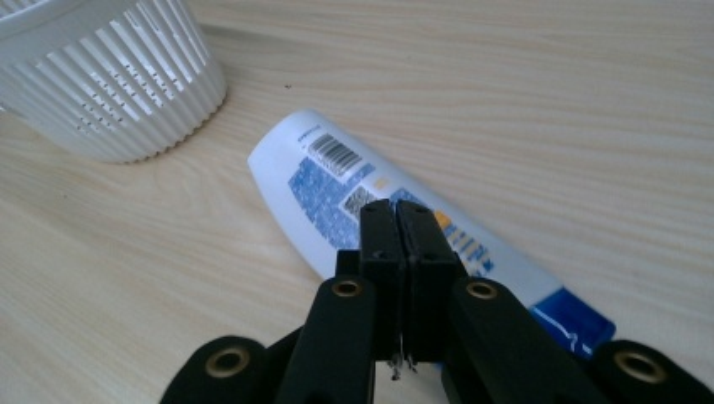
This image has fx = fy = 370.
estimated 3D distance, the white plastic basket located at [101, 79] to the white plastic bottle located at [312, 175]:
0.13 m
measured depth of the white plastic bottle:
0.17 m
